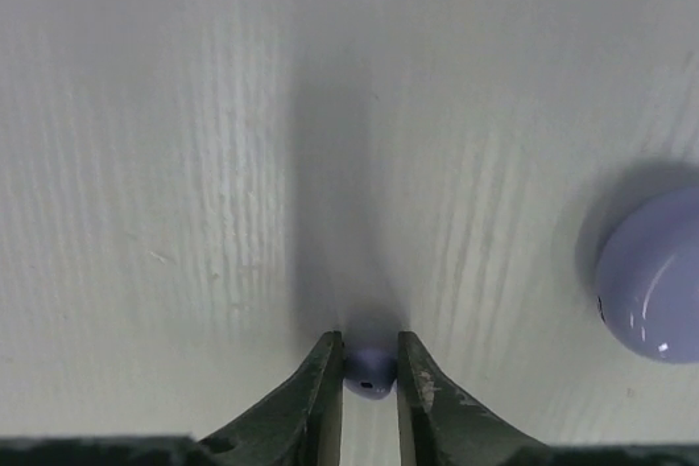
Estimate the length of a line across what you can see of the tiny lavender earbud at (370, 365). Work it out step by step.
Actual size: about 1.5 cm
Edges: (370, 347), (370, 398)
Size in pixels = 398 - 347 = 51 px
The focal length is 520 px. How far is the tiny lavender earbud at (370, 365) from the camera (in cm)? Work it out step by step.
Distance from the camera = focal length * actual size / size in pixels = 520 * 1.5 / 51 = 15.3 cm
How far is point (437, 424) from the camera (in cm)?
8.3
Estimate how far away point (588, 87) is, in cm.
12.0
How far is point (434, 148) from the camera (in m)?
0.12
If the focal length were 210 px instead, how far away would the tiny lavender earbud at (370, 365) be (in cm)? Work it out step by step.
Distance from the camera = focal length * actual size / size in pixels = 210 * 1.5 / 51 = 6.2 cm
